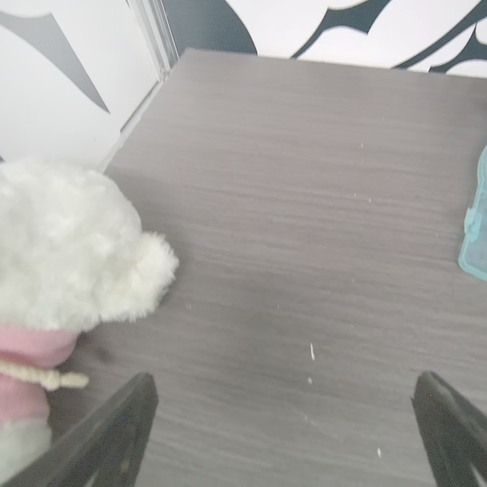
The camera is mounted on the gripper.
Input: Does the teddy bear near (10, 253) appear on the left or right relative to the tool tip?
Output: left
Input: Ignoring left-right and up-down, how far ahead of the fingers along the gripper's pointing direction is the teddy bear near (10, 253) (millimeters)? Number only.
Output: 65
